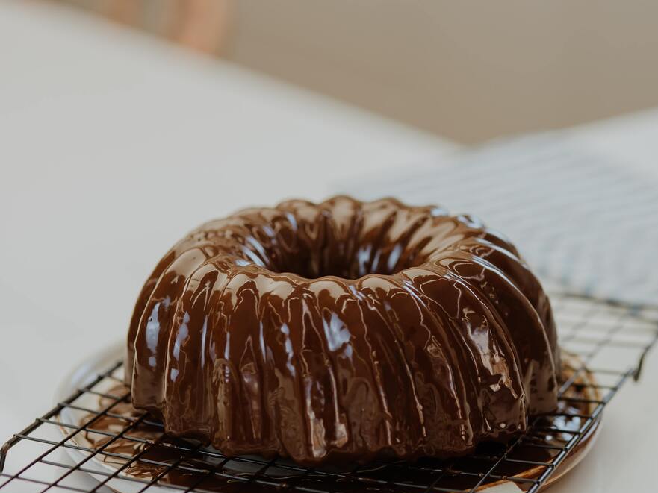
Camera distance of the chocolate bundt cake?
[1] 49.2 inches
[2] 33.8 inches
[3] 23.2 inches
2
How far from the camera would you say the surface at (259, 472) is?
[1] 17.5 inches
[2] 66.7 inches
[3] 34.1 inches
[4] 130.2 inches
3
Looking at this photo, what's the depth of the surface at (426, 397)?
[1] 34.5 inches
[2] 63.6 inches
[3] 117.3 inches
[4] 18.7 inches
1
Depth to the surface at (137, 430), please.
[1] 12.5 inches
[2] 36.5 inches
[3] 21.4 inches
2
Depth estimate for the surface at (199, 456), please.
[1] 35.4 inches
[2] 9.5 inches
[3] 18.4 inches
1
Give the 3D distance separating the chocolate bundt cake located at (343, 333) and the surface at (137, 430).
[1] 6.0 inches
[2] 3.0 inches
1
